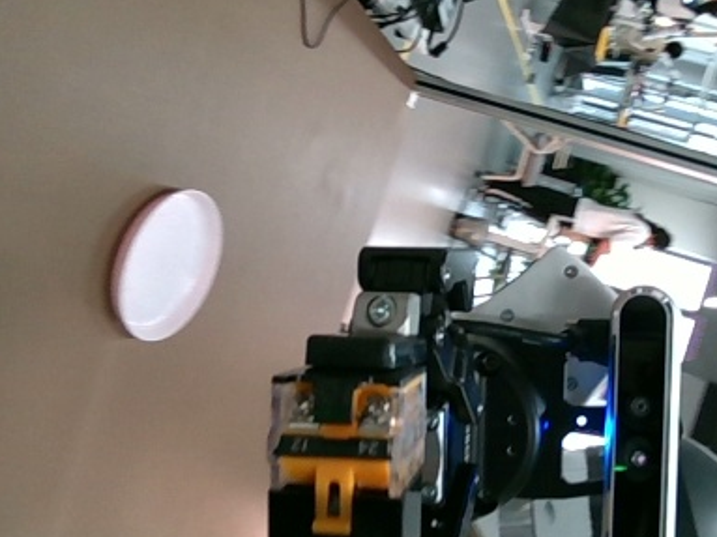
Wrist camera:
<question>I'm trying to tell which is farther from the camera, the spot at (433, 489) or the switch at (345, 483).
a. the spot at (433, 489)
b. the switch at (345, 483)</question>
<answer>a</answer>
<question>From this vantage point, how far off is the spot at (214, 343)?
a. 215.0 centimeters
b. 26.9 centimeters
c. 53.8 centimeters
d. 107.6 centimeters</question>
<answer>d</answer>
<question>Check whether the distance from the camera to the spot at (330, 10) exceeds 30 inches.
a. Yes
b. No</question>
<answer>a</answer>
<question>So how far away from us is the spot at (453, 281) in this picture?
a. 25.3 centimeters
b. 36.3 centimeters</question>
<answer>a</answer>
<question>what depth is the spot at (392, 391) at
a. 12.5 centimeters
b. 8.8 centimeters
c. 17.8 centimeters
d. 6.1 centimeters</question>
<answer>c</answer>
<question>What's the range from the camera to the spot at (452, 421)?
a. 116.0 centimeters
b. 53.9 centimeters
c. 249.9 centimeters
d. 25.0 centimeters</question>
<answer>d</answer>
